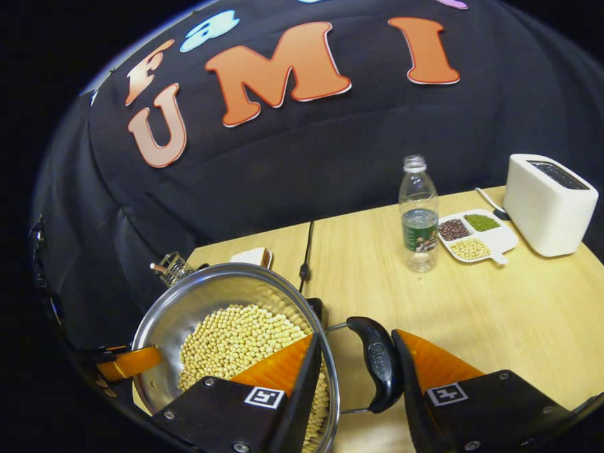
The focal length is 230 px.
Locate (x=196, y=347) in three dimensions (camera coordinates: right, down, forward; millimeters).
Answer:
(-139, 159, 209)

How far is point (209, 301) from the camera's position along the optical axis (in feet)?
0.808

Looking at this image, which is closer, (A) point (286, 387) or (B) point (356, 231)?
(A) point (286, 387)

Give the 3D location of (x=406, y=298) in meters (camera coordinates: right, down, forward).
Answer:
(0.170, 0.138, 0.320)

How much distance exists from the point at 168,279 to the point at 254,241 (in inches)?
11.55

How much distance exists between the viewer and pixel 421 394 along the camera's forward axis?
54 mm

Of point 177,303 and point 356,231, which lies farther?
point 356,231

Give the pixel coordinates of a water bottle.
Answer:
(419, 215)

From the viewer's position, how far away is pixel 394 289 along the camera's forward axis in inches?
13.63

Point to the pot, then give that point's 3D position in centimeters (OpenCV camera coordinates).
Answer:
(213, 287), at (-11.1, 8.1, 24.5)

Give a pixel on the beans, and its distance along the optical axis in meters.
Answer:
(234, 343), 0.202 meters

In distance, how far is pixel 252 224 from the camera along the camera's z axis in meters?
0.746

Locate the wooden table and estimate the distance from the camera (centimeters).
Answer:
(530,315), 16.9 centimeters

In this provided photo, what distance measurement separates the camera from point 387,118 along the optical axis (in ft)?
1.616

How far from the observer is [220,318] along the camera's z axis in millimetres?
233

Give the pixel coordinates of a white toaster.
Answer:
[549,203]

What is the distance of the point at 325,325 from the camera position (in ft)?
1.110

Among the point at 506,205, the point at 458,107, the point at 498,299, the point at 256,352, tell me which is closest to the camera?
the point at 256,352

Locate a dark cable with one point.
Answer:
(307, 249)

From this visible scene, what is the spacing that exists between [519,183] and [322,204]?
54.1 centimetres

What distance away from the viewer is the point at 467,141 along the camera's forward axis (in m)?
0.469

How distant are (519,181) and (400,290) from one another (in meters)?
0.368

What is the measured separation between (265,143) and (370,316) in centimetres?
53.9
